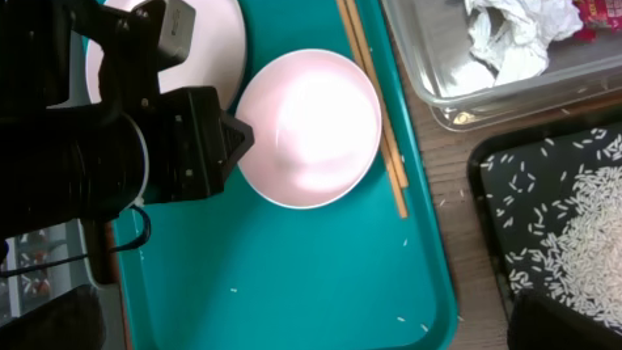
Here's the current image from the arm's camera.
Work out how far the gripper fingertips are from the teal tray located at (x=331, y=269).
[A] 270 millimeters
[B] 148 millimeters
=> [A]
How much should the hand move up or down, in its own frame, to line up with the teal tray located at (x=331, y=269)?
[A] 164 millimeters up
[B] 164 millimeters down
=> [B]
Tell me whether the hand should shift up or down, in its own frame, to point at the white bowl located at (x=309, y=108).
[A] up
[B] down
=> [B]
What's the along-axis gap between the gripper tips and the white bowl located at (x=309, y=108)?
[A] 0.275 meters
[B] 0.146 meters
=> [A]
